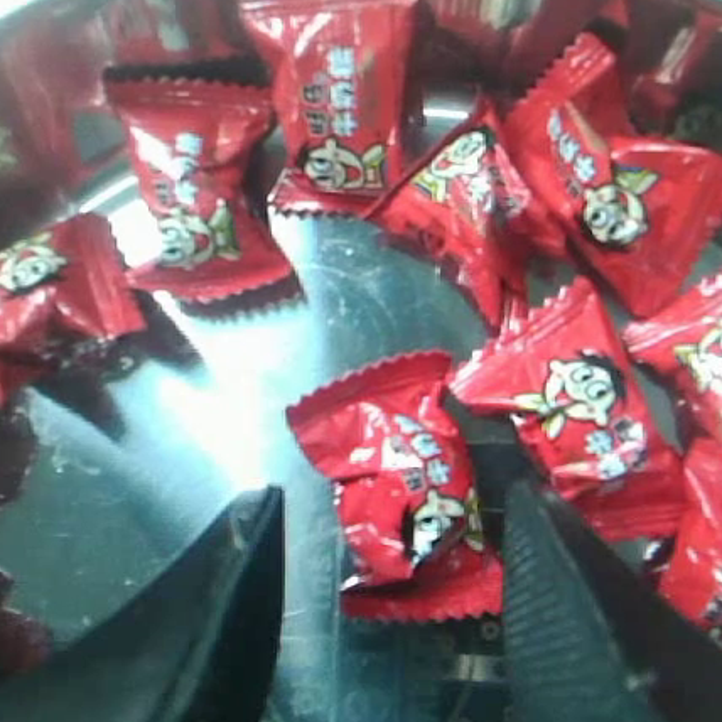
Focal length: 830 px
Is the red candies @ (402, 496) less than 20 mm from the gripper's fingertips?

Yes

